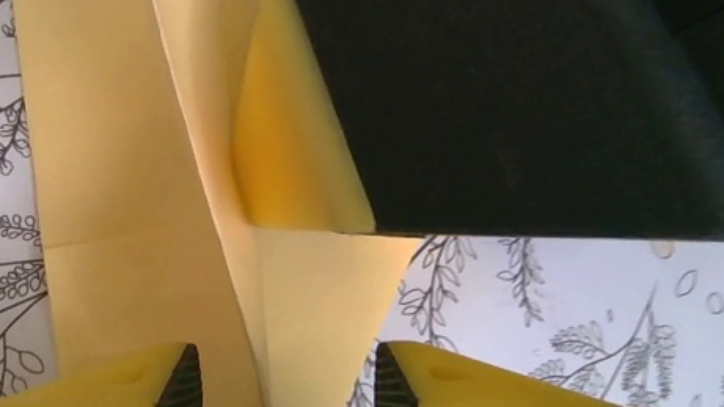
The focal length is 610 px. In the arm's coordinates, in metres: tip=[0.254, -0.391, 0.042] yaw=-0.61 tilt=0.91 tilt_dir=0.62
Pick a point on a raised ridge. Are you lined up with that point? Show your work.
Raised ridge: at (217, 128)
Where the gripper would land if lowered straight down: (237, 373)
Offset right in the picture: about -0.012 m
Offset up in the picture: about 0.038 m
Picture right, in the arm's axes = (cos(yaw), sin(yaw)) = (cos(-0.61), sin(-0.61)) = (0.820, -0.573)
Picture up, in the arm's axes = (-sin(yaw), cos(yaw)) = (0.573, 0.820)
Move = offset right * picture right + offset up * picture up = -0.012 * (0.820, -0.573) + 0.038 * (0.573, 0.820) = (0.012, 0.038) m
New position = tip + move = (0.254, -0.391) + (0.012, 0.038) = (0.266, -0.353) m
Distance to move = sqrt(0.012^2 + 0.038^2) = 0.040 m
Lined up (within 0.02 m)? 0.040 >= 0.02, so no
